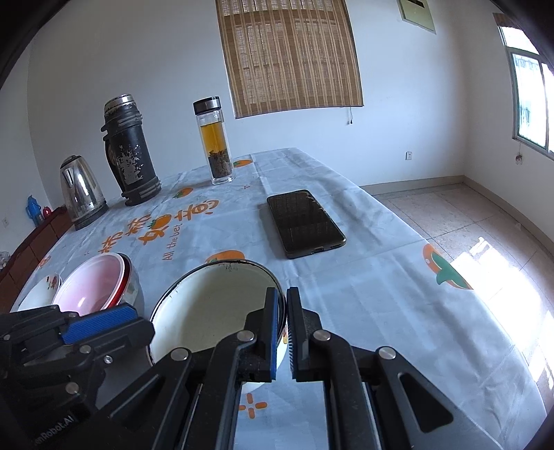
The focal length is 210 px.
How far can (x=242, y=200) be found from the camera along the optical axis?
390mm

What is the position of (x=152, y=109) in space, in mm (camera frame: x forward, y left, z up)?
(1317, 1075, 1087)

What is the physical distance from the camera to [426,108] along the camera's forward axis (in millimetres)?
1610

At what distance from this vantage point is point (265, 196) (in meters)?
0.390

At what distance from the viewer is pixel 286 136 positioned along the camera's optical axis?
1.701 metres

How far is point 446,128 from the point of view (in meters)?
1.735

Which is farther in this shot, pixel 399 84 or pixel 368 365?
pixel 399 84

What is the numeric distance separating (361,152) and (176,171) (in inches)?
68.59

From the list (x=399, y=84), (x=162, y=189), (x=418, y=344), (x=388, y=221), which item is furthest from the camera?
(x=399, y=84)

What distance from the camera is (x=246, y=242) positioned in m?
0.278

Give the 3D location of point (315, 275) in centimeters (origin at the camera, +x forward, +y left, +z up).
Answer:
(21.2, -3.7, -3.8)

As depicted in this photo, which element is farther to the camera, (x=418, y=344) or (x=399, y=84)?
(x=399, y=84)

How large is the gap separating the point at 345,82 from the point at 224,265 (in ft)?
6.648

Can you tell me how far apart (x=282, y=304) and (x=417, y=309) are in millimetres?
130

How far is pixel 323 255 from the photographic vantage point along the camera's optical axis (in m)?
0.236

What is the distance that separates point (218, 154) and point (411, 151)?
2274mm

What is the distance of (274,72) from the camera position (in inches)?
54.53
